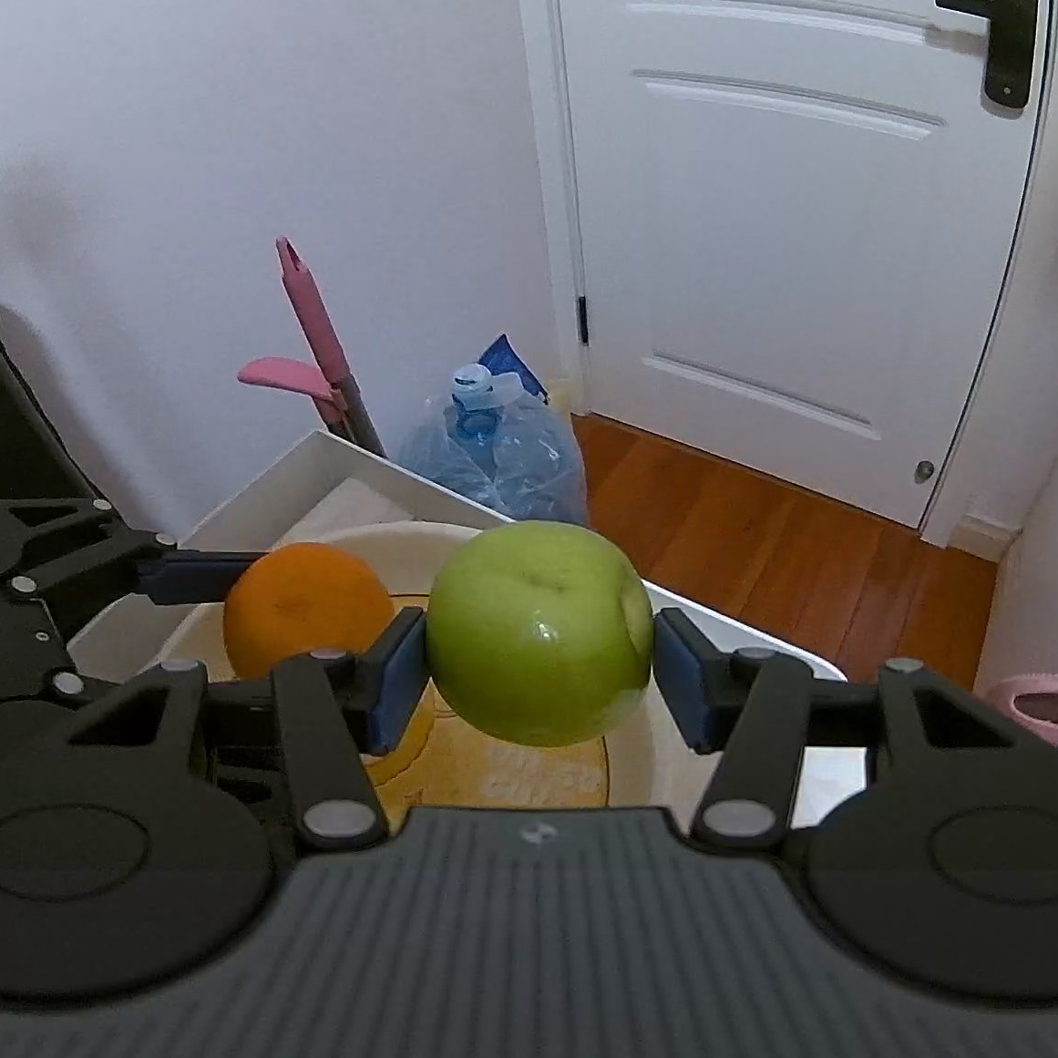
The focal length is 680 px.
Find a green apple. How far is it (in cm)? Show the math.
Pixel: (539, 622)
Edges: (426, 634), (652, 634)
Size in pixels = 652 − 426 = 226 px
Physical size ≈ 4.3 cm
Depth = focal length × physical size / size in pixels = 680 × 4.3 / 226 = 12.9 cm
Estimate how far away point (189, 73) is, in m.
0.58
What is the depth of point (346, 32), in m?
0.73
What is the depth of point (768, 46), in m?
0.81
